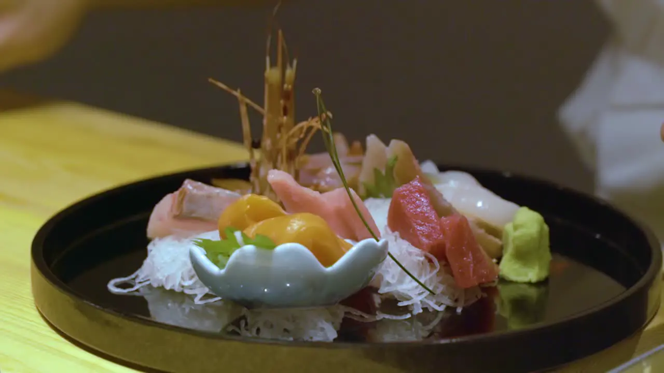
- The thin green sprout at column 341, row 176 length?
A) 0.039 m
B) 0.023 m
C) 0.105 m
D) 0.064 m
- C
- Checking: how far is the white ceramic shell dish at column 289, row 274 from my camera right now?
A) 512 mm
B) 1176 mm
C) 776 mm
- A
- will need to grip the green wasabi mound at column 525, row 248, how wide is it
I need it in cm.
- 2.2 cm
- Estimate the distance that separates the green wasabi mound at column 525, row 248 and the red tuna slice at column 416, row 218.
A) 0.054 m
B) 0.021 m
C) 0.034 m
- A
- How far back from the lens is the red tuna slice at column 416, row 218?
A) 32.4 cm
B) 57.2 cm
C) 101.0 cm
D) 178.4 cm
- B
